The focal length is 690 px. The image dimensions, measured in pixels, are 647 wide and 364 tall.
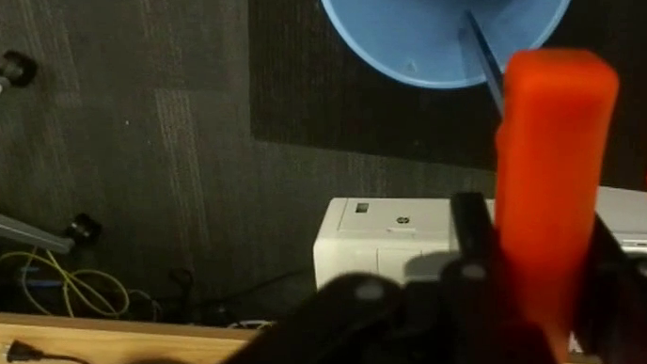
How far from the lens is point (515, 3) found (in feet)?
0.899

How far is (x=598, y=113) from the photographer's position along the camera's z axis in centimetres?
12.2

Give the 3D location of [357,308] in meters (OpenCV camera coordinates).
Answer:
(0.006, 0.021, 0.112)

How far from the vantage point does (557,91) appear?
12.1 cm

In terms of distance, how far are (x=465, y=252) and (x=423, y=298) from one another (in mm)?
15

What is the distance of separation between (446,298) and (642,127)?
1.042 ft

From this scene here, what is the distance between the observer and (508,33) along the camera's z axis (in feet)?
0.862

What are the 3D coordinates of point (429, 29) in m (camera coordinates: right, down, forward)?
(0.045, -0.064, 0.289)

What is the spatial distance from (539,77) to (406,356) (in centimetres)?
5.5

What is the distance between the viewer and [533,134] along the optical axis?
0.124 m

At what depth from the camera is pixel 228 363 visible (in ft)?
0.328

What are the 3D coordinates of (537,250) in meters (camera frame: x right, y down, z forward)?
(0.042, 0.013, 0.131)

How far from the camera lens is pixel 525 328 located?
9.6cm

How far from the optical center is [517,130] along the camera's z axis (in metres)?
0.126

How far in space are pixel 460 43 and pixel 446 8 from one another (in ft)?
0.113

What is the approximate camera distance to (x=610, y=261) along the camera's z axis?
0.130 metres
